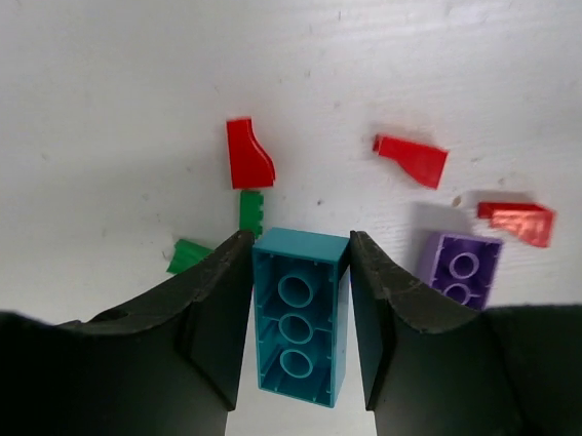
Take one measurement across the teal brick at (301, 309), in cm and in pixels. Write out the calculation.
Actual size ≈ 6.2 cm
Edges: (301, 231), (301, 399)
Size in the image = 399 - 231 = 168 px
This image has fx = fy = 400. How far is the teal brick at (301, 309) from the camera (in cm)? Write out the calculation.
Distance from the camera = focal length · actual size / size in the image = 400 · 6.2 / 168 = 14.8 cm
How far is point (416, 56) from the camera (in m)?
0.188
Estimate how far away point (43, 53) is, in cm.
18.1
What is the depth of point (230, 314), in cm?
10.3
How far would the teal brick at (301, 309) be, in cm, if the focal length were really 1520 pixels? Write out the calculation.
Distance from the camera = focal length · actual size / size in the image = 1520 · 6.2 / 168 = 56.1 cm
